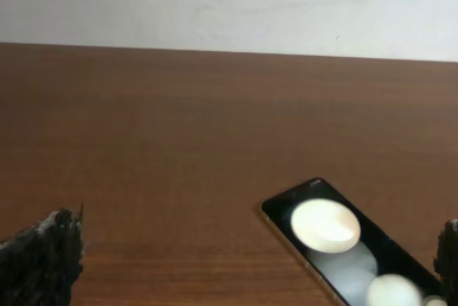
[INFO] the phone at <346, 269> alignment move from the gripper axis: right: 5.9 cm, then down: 16.6 cm
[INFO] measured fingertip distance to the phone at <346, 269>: 22.1 cm
